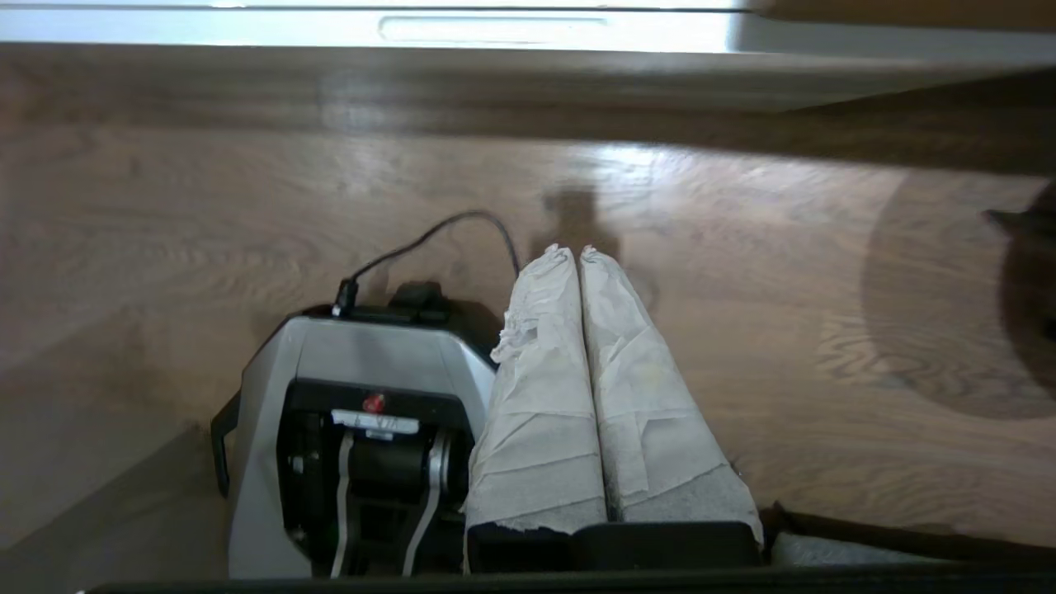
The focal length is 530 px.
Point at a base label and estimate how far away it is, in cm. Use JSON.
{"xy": [379, 422], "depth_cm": 76.3}
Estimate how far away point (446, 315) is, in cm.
76.4
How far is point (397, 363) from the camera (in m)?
0.730
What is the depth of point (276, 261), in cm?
100.4
